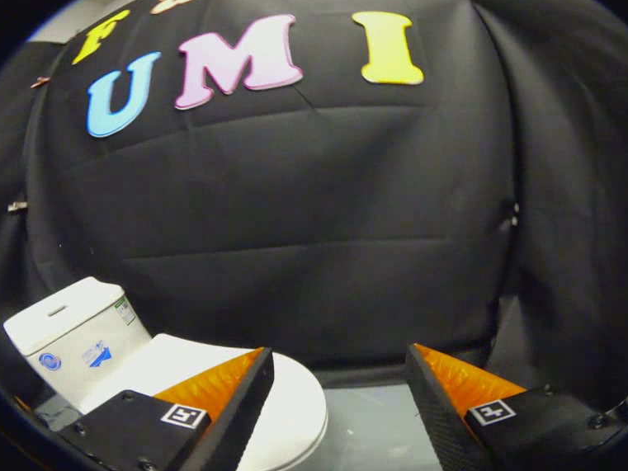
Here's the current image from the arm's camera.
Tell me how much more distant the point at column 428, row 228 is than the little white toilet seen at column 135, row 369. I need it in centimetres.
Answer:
About 25.9 cm.
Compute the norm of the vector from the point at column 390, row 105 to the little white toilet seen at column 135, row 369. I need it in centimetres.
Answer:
About 90.8 cm.
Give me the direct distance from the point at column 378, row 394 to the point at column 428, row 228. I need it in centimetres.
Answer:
About 58.3 cm.
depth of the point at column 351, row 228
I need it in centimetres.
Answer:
About 67.1 cm.
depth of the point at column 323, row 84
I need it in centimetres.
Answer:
About 58.5 cm.
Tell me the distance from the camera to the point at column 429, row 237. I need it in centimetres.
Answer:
About 66.5 cm.
